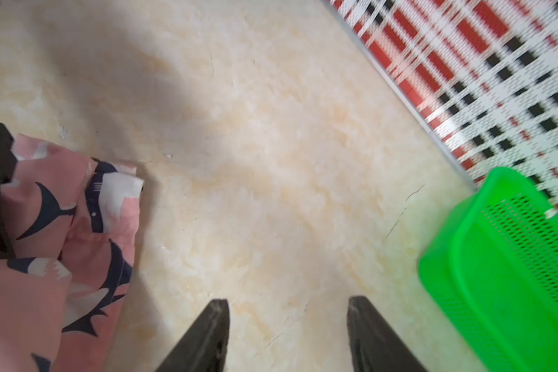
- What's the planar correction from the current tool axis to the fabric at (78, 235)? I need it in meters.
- The gripper should go 0.221 meters left and 0.073 meters down.
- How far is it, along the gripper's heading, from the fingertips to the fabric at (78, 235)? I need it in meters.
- That'd be 0.139 meters.
